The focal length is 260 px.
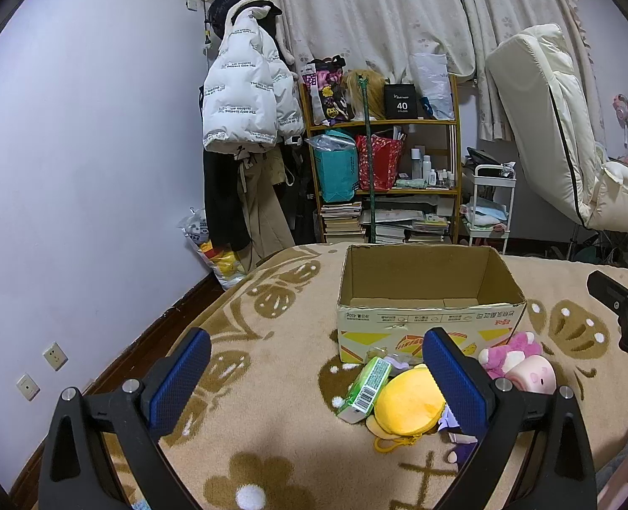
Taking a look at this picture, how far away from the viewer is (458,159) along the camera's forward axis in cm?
94.8

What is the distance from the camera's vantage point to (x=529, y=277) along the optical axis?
430 millimetres

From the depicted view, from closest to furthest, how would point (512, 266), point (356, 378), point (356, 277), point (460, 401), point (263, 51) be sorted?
point (460, 401) → point (356, 378) → point (356, 277) → point (512, 266) → point (263, 51)

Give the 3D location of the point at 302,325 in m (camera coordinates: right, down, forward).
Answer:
(-0.020, 0.119, 0.423)

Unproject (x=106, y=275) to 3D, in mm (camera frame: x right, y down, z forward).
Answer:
(-847, 81, 803)

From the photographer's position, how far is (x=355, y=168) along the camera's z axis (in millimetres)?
1112

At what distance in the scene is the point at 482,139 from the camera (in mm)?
1014

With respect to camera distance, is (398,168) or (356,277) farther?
(398,168)

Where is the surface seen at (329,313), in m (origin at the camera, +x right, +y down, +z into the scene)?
(0.027, 0.102, 0.444)

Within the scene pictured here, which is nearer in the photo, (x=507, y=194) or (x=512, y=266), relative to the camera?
(x=512, y=266)

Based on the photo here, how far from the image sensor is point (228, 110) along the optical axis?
0.763 m

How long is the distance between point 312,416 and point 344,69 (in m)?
1.384

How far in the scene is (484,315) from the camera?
0.250 meters

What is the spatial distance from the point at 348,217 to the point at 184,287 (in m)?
0.904

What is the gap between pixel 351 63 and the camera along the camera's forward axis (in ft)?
3.420

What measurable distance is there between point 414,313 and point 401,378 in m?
0.077

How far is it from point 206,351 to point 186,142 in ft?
4.396

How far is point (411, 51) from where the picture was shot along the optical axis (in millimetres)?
891

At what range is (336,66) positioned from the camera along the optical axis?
3.017 feet

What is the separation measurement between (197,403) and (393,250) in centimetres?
37.5

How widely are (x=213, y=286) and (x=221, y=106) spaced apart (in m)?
0.974

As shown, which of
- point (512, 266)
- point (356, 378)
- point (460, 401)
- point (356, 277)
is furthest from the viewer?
point (512, 266)

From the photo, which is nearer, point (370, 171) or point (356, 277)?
point (356, 277)
